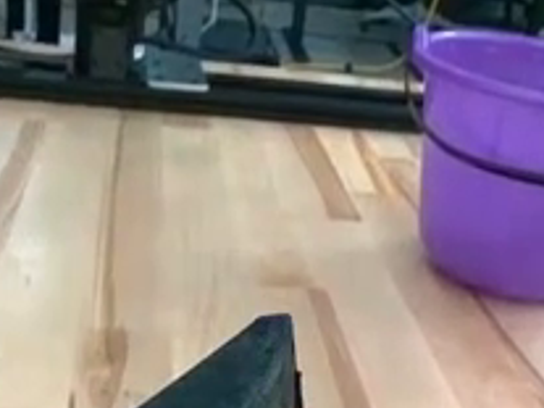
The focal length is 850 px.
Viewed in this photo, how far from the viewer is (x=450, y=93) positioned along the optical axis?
45.7 centimetres

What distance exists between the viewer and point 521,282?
485 mm

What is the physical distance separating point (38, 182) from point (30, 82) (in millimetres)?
179

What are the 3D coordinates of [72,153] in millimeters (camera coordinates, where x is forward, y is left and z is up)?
(638, 142, 36)

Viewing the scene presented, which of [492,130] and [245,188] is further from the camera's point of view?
[245,188]

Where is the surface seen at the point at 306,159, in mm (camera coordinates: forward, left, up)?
(686, -29, 36)

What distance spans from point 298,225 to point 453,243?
11.4cm

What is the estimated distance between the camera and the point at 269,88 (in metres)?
0.800

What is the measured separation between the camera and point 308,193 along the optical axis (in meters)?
0.621

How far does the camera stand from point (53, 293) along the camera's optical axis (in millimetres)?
455

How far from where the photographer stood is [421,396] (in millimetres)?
403

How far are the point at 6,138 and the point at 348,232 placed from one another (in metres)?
0.266

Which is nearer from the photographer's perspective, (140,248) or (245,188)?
(140,248)

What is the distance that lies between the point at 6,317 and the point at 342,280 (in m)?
0.186

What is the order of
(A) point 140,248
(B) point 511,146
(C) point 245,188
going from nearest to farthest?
1. (B) point 511,146
2. (A) point 140,248
3. (C) point 245,188

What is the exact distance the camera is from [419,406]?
0.396 meters

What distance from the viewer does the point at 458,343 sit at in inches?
17.79

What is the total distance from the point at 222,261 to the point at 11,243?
0.385ft

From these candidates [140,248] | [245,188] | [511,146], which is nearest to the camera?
[511,146]

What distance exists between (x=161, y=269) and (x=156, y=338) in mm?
72

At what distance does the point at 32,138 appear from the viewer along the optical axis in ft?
2.157

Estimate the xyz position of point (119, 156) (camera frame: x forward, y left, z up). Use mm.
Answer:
(644, 109, 35)
